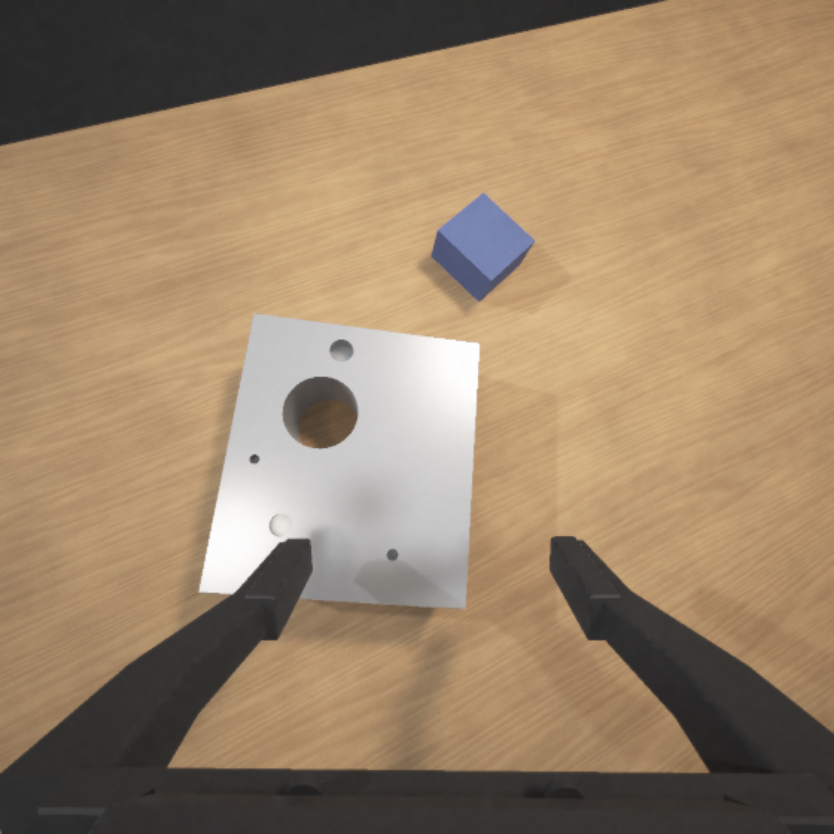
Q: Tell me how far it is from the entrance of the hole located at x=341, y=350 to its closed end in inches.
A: 0.3 in
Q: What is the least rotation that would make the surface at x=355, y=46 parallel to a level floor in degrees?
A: 90 degrees
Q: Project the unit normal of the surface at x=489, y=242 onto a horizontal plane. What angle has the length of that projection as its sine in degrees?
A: 0 degrees
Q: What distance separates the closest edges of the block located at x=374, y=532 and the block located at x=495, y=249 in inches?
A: 1.8 in
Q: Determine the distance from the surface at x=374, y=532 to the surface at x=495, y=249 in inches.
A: 6.6 in
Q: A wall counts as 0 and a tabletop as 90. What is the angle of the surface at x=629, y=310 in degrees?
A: 90 degrees
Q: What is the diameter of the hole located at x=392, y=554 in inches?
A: 0.2 in
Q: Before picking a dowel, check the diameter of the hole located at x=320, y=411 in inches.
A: 1.3 in
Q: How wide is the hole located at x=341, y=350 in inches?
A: 0.4 in
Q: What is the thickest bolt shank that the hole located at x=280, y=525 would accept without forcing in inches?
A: 0.4 in
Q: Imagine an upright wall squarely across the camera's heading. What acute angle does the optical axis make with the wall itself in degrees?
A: 14 degrees
